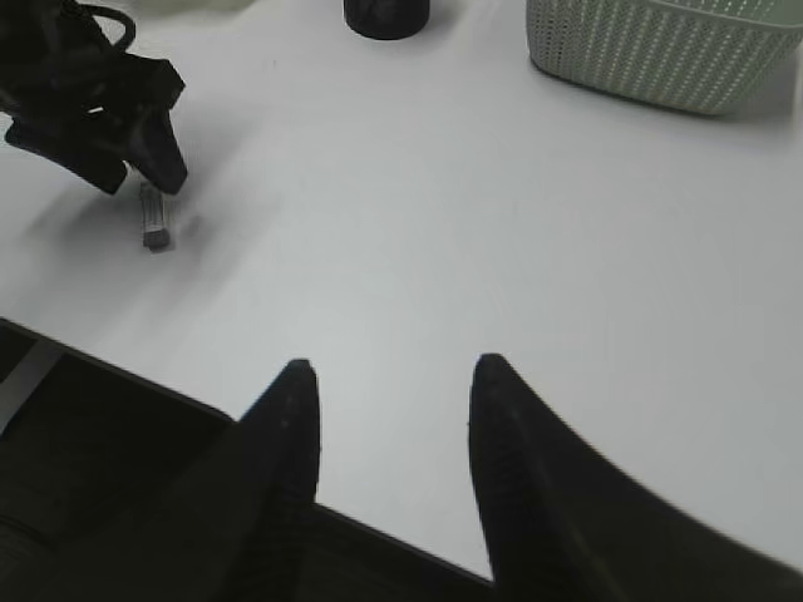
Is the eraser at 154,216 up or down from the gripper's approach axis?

down

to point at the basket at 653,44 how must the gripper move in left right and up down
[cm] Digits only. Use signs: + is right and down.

(18.0, -4.3)

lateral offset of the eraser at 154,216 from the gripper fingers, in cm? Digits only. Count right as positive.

-14.8

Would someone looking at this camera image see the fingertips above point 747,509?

yes

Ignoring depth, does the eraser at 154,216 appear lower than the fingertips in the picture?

no

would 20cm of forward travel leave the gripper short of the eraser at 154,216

yes

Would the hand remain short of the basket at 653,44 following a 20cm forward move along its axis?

yes

